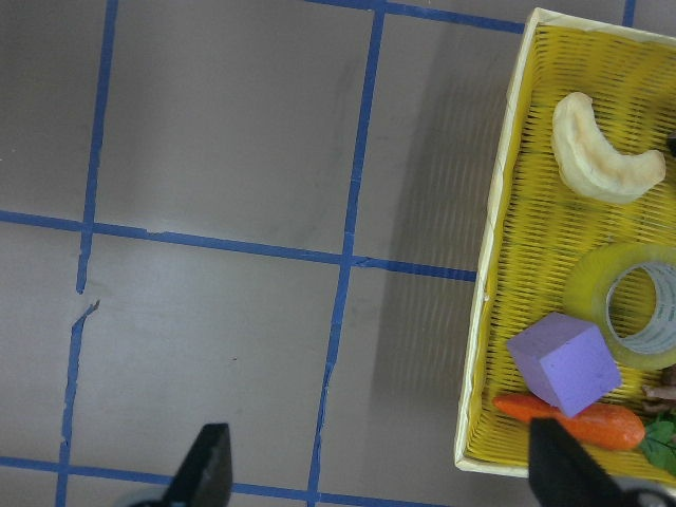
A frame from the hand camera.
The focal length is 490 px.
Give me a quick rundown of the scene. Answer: A grey work surface is marked into a grid with blue tape, and most of it is empty. On the right, a yellow bin holds several items, including a pale banana-shaped object, a roll of clear tape, a purple block and a carrot. Dark gripper fingers show at the bottom edge.
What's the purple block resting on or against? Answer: It's sitting partly over the carrot, right beside the roll of tape.
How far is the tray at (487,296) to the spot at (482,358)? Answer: 6.3 cm
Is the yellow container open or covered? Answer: It's open at the top, with no lid on it.
